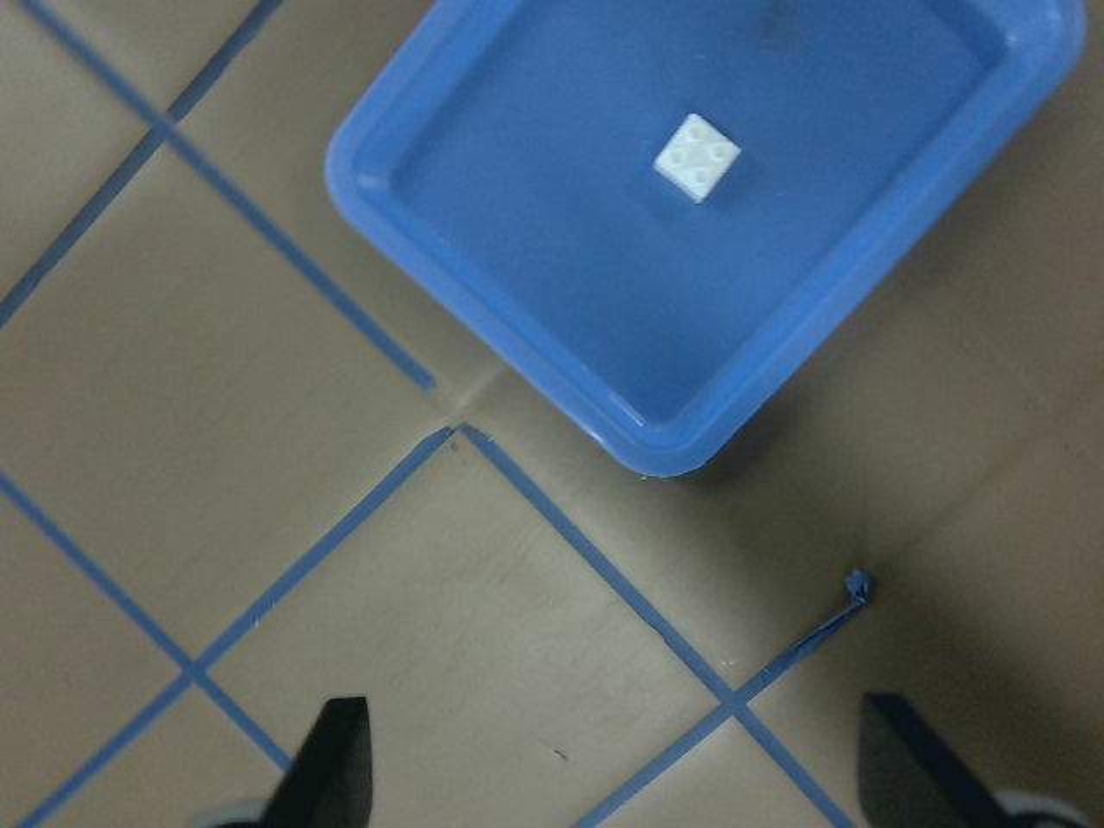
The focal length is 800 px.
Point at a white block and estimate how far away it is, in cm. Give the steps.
Pixel: (696, 159)
Edge pixels: (677, 184), (717, 130)
Apparent span = √((717 − 677)² + (184 − 130)²) = 67 px
Physical span ≈ 3.5 cm
Distance = focal length × physical span / apparent span = 800 × 3.5 / 67 = 41.8 cm
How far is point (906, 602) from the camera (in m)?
0.47
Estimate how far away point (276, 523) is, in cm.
49.9
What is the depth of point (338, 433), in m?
0.49
